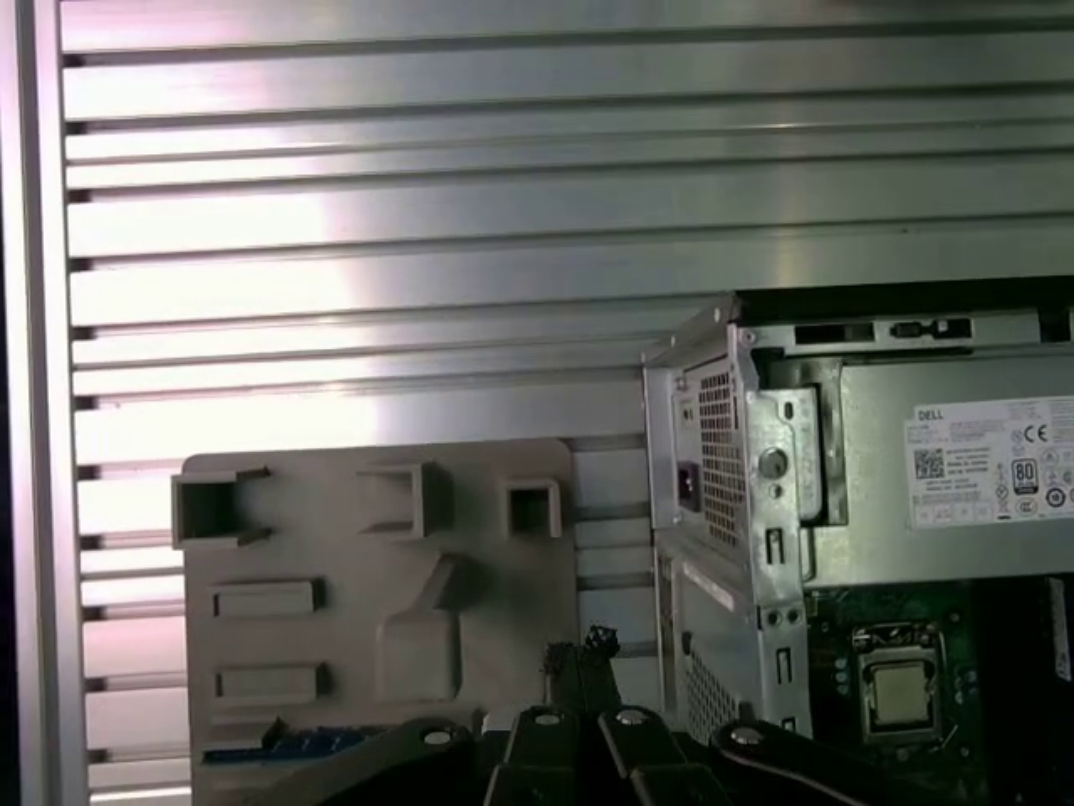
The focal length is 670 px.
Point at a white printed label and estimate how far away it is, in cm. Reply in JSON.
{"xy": [989, 462], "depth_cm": 22.9}
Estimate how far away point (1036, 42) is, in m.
0.396
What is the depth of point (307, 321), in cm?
37.9
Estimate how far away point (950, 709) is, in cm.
36.7
